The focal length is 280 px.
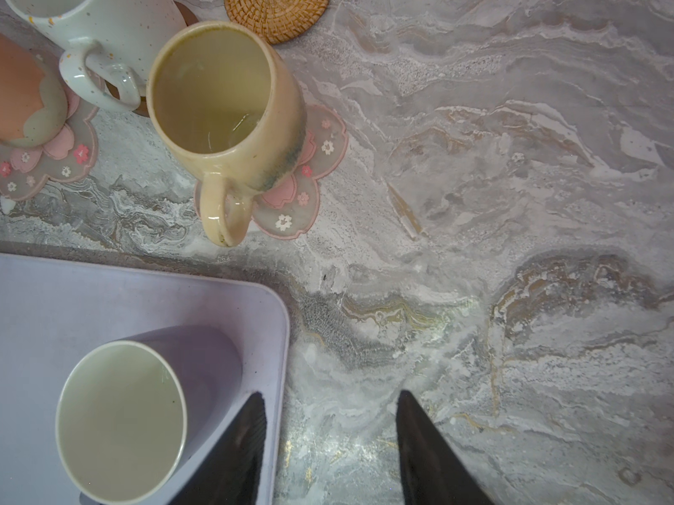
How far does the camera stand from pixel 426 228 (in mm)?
244

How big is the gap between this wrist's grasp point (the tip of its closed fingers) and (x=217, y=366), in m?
0.14

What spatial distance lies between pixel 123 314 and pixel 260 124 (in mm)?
222

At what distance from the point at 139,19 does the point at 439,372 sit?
339 mm

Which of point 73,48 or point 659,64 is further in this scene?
point 659,64

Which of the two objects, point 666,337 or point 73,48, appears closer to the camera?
point 73,48

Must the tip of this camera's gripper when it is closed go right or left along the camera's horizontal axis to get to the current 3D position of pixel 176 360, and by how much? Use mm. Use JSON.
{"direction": "left", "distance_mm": 94}

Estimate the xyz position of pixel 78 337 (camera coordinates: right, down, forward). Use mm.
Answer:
(-247, 76, 266)

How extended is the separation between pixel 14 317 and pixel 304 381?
29.6cm

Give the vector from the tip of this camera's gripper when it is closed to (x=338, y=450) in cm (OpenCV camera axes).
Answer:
(0.5, 10.5, 14.3)

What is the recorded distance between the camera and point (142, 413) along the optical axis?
0.717ft

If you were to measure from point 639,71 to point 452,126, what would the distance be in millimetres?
151

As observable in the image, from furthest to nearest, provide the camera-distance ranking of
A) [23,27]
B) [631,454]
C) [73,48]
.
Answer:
[23,27], [631,454], [73,48]

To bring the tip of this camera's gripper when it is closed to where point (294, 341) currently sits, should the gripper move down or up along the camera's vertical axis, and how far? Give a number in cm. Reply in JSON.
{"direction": "down", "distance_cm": 2.4}

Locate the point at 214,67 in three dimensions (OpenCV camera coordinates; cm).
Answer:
(-8.8, -12.5, 19.8)

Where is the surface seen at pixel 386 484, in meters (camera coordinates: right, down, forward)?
(0.039, 0.174, 0.233)

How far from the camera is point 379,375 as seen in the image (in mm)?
239

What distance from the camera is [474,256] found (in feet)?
0.78

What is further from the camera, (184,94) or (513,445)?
(513,445)

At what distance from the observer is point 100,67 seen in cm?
21.2

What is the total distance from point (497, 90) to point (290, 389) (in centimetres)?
29.9

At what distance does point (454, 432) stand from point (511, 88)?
272mm

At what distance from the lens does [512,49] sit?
24.6cm

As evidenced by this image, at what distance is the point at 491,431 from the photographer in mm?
228

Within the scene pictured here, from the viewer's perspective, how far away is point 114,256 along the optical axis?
0.27 meters

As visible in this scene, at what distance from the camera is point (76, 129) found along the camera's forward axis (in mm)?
283

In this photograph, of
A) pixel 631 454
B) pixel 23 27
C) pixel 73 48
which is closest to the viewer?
pixel 73 48
